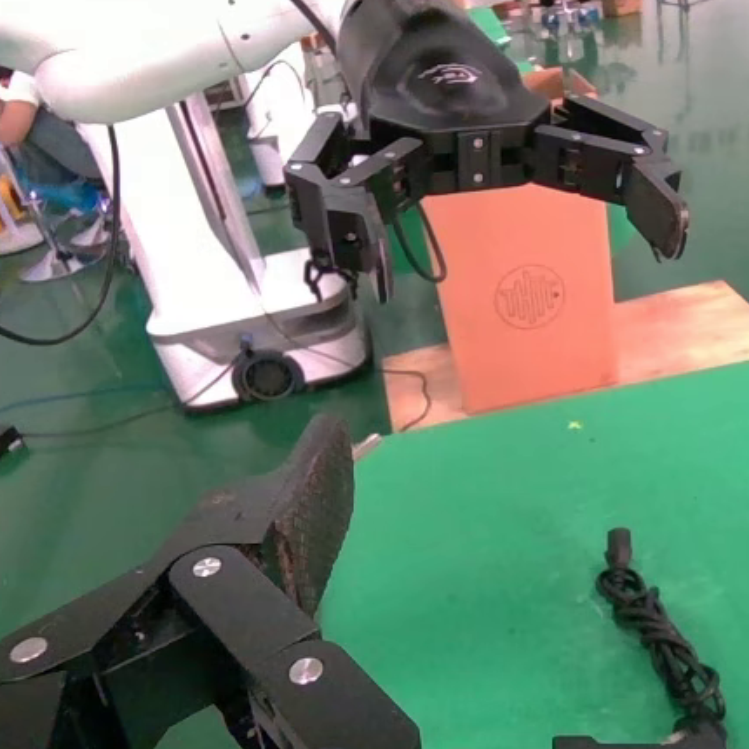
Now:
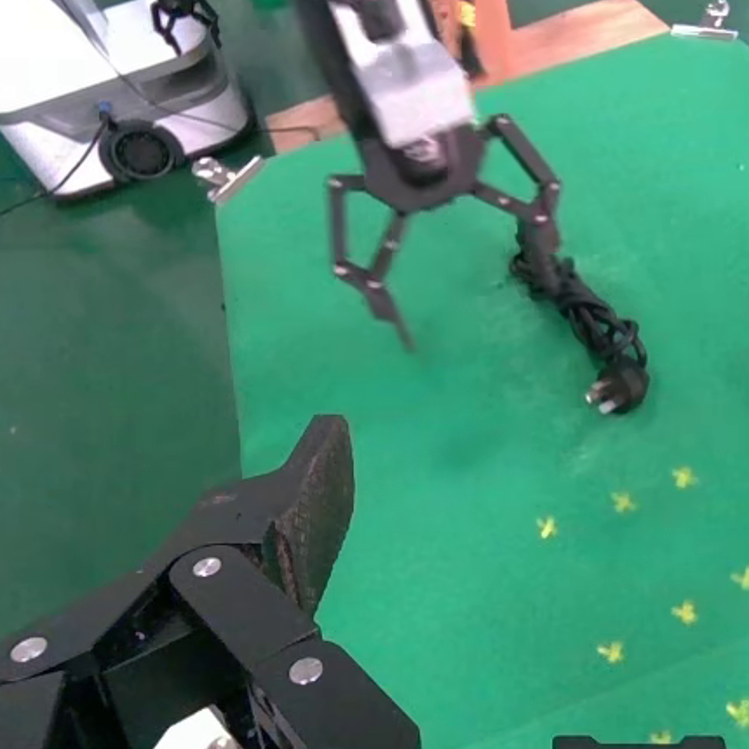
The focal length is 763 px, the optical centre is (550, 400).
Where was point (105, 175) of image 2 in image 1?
[232, 392]
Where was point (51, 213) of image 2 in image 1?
[179, 421]
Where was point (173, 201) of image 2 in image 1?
[286, 423]
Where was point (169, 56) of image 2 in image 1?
[310, 301]
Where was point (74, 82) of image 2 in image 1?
[226, 316]
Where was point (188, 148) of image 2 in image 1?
[309, 377]
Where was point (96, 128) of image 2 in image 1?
[236, 354]
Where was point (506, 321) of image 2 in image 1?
[586, 637]
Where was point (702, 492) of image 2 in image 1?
out of view
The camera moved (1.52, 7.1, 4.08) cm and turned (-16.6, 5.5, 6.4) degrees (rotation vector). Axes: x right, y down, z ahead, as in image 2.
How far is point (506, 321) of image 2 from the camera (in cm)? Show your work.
Match in image 1: (586, 637)
Lens distortion: small
Without the rotation = (586, 637) rotated by (16.6, -5.5, -6.4) degrees = (525, 408)
Parallax in y = 408 - 321 = 87 px
Pixels from centre = 408 - 400 = 8 px
Depth = (focal length * move down - pixels from centre * move ahead) / parallax = (763 * 7.1 - 8 * 4.08) / 87 = (5417.3 - 32.64) / 87 = 5384.66 / 87 = 61.9 cm
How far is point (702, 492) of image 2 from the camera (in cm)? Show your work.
Match in image 1: out of view, so can't triangulate
Depth by eye ≈ 49.9 cm
